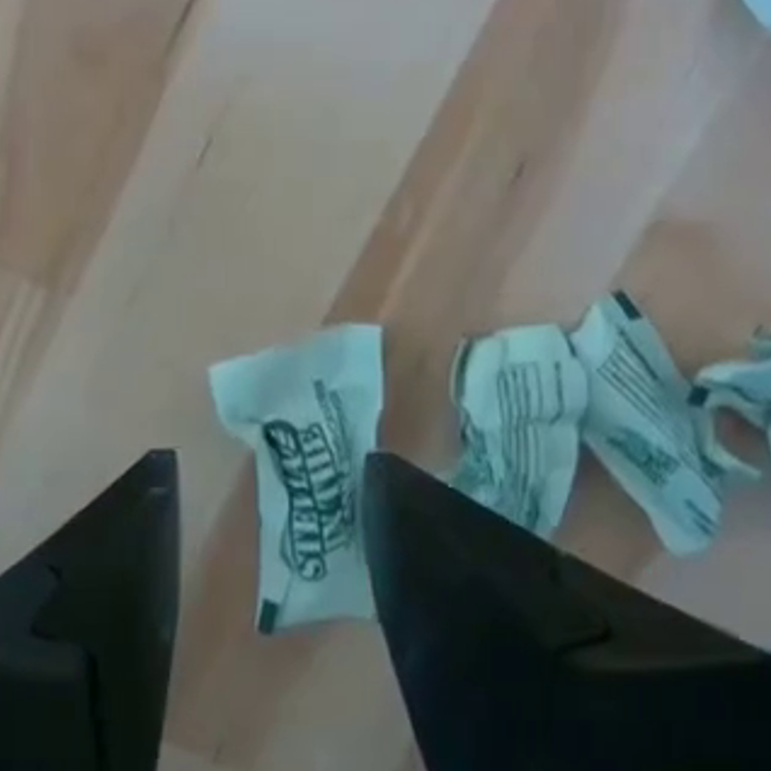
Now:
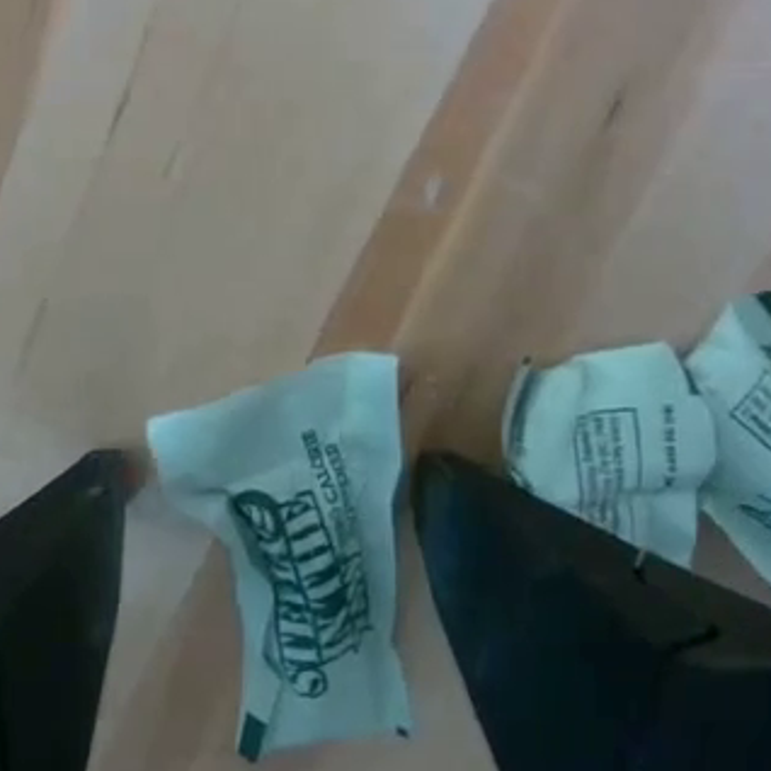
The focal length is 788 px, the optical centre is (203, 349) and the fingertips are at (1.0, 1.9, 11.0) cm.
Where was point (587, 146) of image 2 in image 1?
[505, 192]
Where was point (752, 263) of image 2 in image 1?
[612, 269]
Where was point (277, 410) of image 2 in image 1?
[297, 365]
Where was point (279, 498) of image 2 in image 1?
[298, 426]
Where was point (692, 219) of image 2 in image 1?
[572, 240]
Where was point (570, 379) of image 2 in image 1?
[495, 347]
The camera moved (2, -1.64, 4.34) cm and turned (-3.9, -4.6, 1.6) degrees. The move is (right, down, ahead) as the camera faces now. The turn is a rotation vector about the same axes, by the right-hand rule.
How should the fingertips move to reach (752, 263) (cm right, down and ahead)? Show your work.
In image 1: (612, 269)
Lens distortion: small
Without the rotation = (612, 269) rotated by (3.9, 4.6, -1.6) degrees = (697, 196)
Disparity in y = 196 - 263 = -67 px
Pixels from centre = 196 - 349 = -153 px
Depth = (focal length * move down - pixels from centre * move ahead) / disparity = (788 * (-1.64) - (-153) * 4.34) / (-67) = (-1292.32 - (-664.02)) / (-67) = -628.3 / (-67) = 9.4 cm
Right of the camera = (x - centre x) * depth / focal length = (752 - 203) * 9.4 / 788 = 6.5 cm
Down from the camera = (y - centre y) * depth / focal length = (263 - 349) * 9.4 / 788 = -1.0 cm
Offset = (right, down, depth) - fingertips = (6.5, -1.0, 9.4) - (1.0, 1.9, 11.0) = (5.5, -2.9, -1.6) cm
Between the fingers? no
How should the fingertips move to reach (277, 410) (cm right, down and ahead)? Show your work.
In image 1: (297, 365)
Lens distortion: small
Without the rotation = (297, 365) rotated by (3.9, 4.6, -1.6) degrees = (362, 308)
Disparity in y = 308 - 410 = -102 px
Pixels from centre = 308 - 349 = -41 px
Depth = (focal length * move down - pixels from centre * move ahead) / disparity = (788 * (-1.64) - (-41) * 4.34) / (-102) = (-1292.32 - (-177.94)) / (-102) = -1114.38 / (-102) = 10.9 cm
Right of the camera = (x - centre x) * depth / focal length = (277 - 203) * 10.9 / 788 = 1.0 cm
Down from the camera = (y - centre y) * depth / focal length = (410 - 349) * 10.9 / 788 = 0.8 cm
Offset = (right, down, depth) - fingertips = (1.0, 0.8, 10.9) - (1.0, 1.9, 11.0) = (0.0, -1.1, -0.1) cm
Between the fingers? maybe
